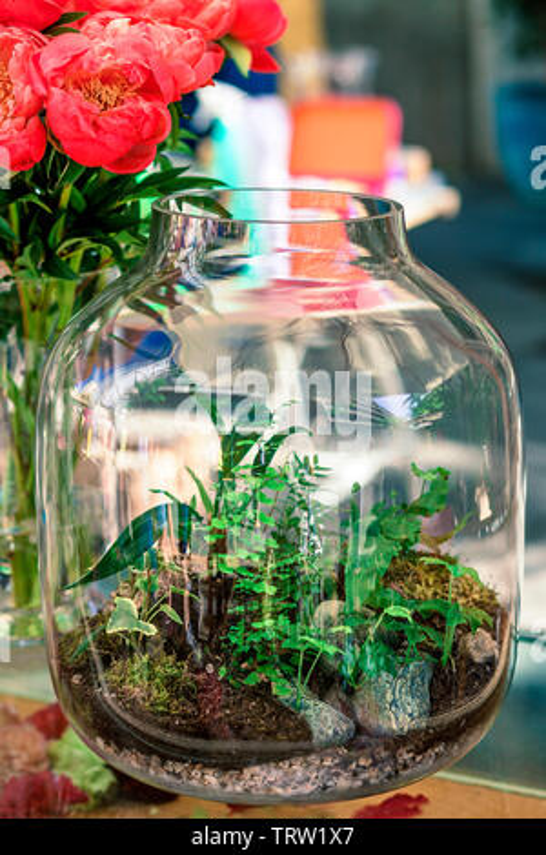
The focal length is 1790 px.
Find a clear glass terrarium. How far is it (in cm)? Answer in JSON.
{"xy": [279, 508], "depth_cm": 102.9}
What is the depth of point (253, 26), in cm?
116.7
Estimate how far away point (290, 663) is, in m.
1.03
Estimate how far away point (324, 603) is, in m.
1.03
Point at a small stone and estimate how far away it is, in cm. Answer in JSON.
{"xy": [394, 701], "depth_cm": 104.6}
